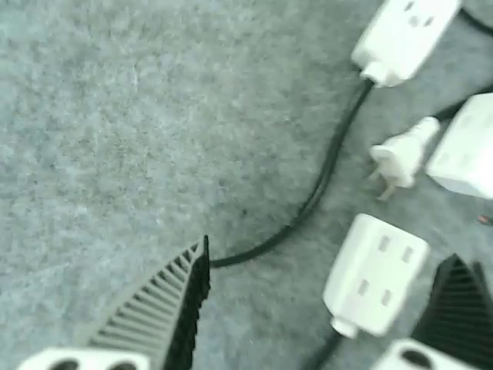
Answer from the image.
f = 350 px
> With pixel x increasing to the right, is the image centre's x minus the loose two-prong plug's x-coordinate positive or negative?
negative
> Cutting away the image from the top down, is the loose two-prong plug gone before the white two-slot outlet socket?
yes
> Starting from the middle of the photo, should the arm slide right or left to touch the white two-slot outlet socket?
right
